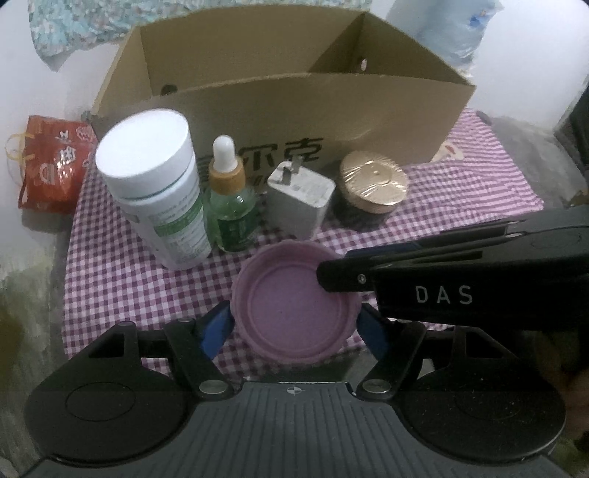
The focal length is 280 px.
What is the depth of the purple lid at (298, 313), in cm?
14.0
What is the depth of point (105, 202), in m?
0.234
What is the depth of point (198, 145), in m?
0.159
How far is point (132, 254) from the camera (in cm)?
21.4
